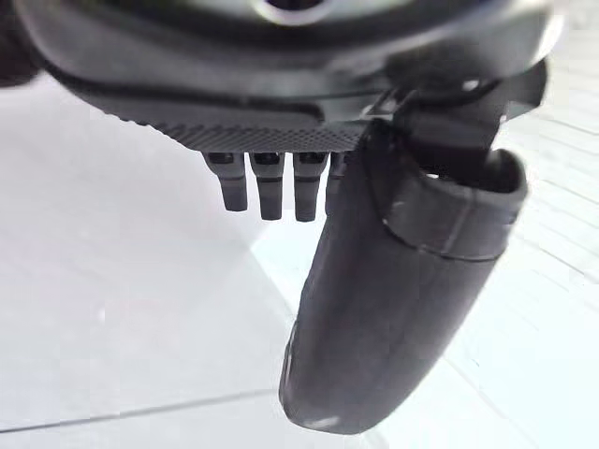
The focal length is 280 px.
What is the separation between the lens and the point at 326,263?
0.066 m

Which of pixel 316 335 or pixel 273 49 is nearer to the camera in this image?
pixel 273 49

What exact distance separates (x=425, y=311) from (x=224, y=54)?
2.32 inches

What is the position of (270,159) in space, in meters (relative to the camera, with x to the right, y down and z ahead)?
(-0.020, -0.037, 0.137)

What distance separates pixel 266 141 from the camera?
81 mm

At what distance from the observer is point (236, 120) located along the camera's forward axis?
0.062 m

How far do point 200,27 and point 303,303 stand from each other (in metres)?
0.064

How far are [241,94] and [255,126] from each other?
0.62 inches

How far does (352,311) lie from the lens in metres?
0.064

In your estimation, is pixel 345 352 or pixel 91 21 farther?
pixel 345 352

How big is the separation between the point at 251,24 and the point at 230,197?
0.440 feet

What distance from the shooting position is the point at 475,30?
0.040 metres

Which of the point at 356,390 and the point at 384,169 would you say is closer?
the point at 384,169

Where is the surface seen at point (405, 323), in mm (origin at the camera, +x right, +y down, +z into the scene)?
(20, 19, 61)

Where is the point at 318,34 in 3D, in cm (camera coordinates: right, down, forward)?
(0.1, -2.9, 4.1)

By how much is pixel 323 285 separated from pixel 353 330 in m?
0.013

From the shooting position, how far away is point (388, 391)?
3.18 inches

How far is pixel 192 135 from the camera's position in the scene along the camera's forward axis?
80mm

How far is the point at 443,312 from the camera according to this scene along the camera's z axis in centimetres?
5.9

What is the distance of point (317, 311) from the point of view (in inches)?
2.76

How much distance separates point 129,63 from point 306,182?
103 mm
